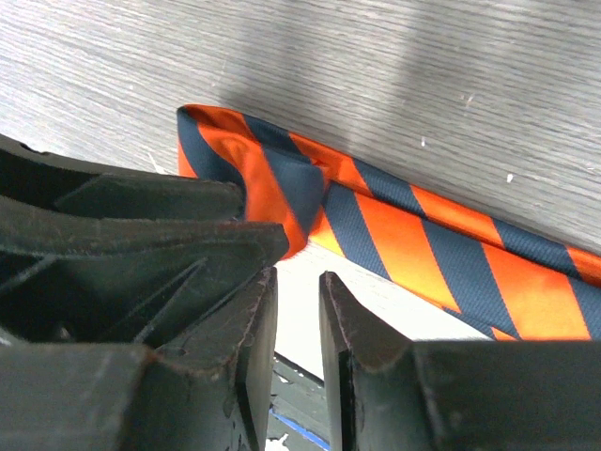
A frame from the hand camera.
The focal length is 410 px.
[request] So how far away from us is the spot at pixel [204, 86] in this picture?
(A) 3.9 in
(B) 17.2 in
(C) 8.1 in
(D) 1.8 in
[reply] C
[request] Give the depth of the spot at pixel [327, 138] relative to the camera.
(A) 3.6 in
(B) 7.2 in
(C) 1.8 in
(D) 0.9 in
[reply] B
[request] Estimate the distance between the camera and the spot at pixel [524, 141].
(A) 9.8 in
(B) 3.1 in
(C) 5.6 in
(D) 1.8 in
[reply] C
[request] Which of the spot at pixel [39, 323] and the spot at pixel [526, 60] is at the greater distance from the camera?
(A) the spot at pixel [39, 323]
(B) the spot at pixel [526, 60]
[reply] B
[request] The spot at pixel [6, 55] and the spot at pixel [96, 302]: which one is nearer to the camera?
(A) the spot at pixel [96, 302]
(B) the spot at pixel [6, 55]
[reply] A
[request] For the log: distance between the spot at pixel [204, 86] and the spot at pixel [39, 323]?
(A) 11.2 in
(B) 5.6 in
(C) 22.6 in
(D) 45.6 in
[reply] B
